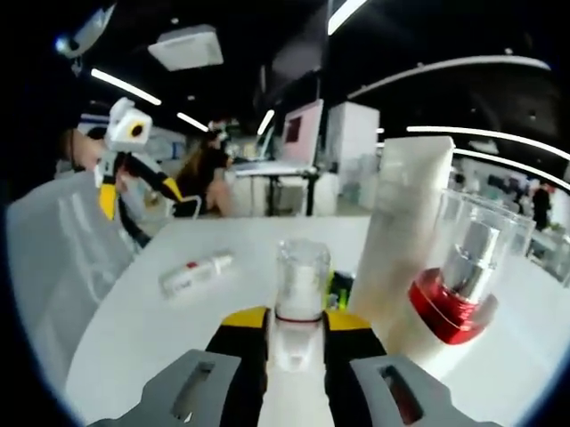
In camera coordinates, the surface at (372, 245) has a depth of 0.103 meters.
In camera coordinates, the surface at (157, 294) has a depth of 0.187 meters.
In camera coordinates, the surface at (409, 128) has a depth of 3.977 meters.
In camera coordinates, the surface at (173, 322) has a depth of 0.155 meters.
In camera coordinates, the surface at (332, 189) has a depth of 2.044 meters.
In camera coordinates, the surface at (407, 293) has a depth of 0.072 meters.
